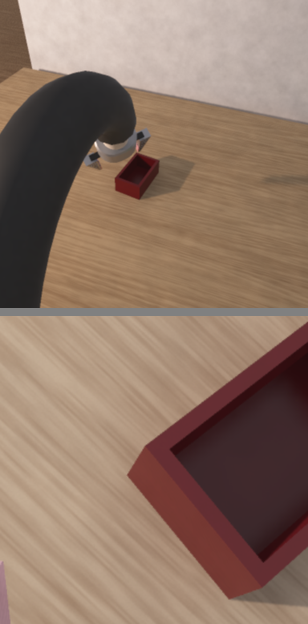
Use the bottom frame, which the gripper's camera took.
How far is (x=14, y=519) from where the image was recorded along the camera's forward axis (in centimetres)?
31.9

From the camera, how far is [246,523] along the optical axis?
1.095 ft

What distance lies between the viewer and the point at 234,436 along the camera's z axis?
1.126 ft

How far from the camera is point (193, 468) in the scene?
0.336 m

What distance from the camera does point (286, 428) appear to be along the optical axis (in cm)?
34.9

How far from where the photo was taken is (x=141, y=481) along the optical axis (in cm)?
32.1

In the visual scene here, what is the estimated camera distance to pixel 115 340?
348 millimetres

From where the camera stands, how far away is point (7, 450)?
325mm
